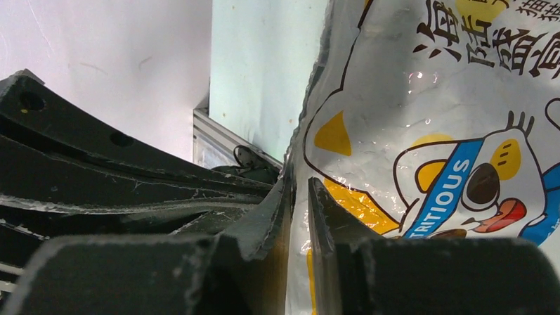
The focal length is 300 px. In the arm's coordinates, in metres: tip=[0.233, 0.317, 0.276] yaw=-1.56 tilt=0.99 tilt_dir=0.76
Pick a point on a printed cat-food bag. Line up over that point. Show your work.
Printed cat-food bag: at (443, 143)
Where the gripper would land: (473, 125)
Error right in the image ≈ 0.049 m (measured in the arm's xy plane; from this camera angle, the point appears left of the landing spot)
Error up in the image ≈ 0.021 m (measured in the arm's xy plane; from this camera angle, the point appears below the landing spot)
Image right, in the arm's axes = (cos(yaw), sin(yaw)) = (cos(-1.56), sin(-1.56)) = (0.011, -1.000)
Image up, in the arm's axes = (-sin(yaw), cos(yaw)) = (1.000, 0.011)
Move = error right × image right + error up × image up = 0.049 × (0.011, -1.000) + 0.021 × (1.000, 0.011) = (0.022, -0.049) m
New position = tip + move = (0.233, 0.317) + (0.022, -0.049) = (0.255, 0.268) m
Distance to move = √(0.022² + (-0.049)²) = 0.054 m
Lined up already (within 0.02 m)? 0.054 ≥ 0.02, so no
